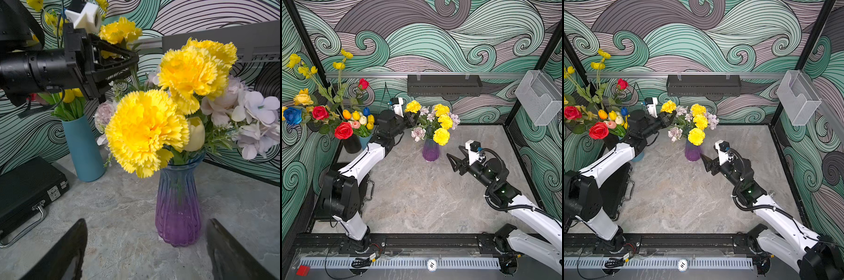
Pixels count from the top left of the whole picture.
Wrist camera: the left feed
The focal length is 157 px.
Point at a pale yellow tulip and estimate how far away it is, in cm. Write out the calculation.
Position in the image: (195, 133)
Endpoints: (193, 151), (198, 117)
Size in pixels = sqrt((198 - 193)**2 + (151 - 117)**2) = 34 px
Actual size ~ 4.1 cm
Depth = focal length * actual size / size in pixels = 157 * 4.1 / 34 = 18.9 cm
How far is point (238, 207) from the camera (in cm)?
43.0
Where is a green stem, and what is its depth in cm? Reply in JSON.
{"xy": [134, 73], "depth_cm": 26.7}
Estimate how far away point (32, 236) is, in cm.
40.8
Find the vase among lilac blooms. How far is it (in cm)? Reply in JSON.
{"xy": [179, 203], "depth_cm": 30.5}
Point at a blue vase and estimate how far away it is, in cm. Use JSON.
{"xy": [83, 150], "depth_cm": 50.7}
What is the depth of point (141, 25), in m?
0.566
